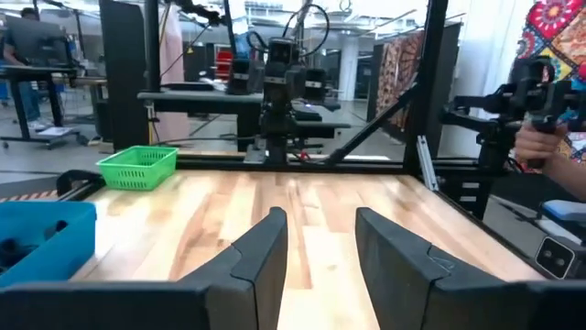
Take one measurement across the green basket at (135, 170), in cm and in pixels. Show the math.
True size ≈ 15.4 cm
Opposite edges: (100, 168), (175, 168)
Size in the image = 175 − 100 = 75 px
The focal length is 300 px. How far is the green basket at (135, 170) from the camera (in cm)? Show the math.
Depth = focal length × true size ÷ size in the image = 300 × 15.4 ÷ 75 = 61.6 cm
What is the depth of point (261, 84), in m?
0.558
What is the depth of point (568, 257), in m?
0.364
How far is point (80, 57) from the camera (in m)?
4.170
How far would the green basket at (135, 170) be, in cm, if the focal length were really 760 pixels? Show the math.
Depth = focal length × true size ÷ size in the image = 760 × 15.4 ÷ 75 = 156.1 cm
